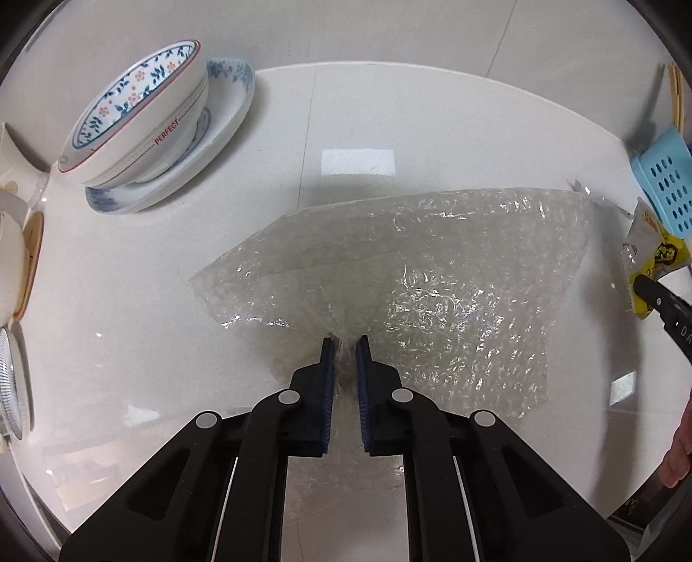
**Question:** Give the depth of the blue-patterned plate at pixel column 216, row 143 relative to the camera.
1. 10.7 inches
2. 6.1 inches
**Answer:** 2. 6.1 inches

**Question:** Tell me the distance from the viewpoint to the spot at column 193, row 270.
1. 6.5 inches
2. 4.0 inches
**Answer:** 1. 6.5 inches

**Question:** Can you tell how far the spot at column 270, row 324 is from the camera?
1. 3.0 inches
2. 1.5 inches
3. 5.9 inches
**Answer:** 3. 5.9 inches

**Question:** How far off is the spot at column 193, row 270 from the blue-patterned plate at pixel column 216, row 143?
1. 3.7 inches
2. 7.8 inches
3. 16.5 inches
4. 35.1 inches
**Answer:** 1. 3.7 inches

